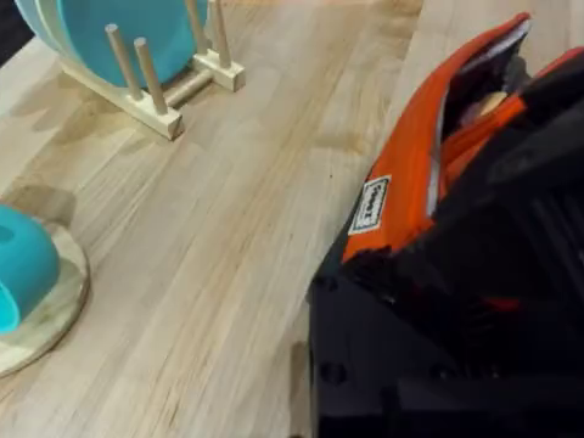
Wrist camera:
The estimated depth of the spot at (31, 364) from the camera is 240mm.
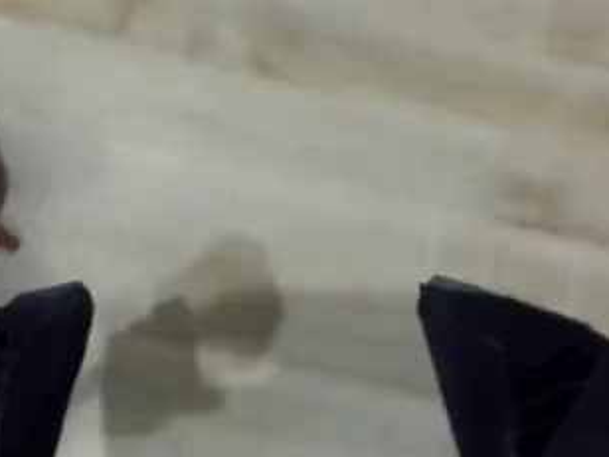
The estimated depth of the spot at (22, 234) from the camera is 337mm.
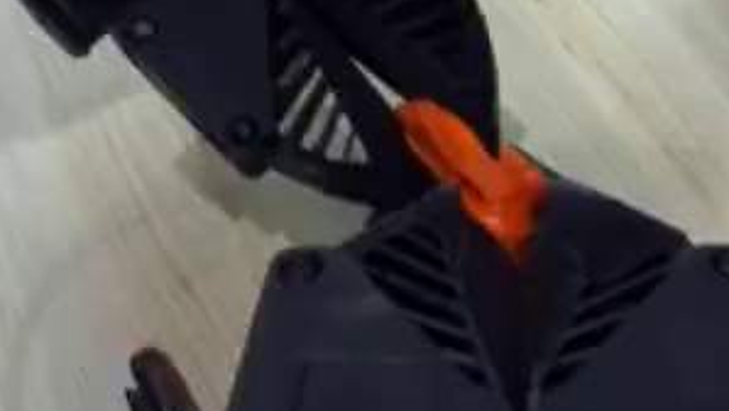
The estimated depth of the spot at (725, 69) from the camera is 327mm.
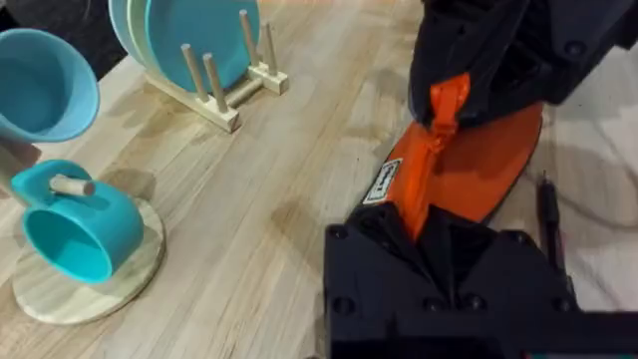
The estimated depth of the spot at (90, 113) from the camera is 206mm.
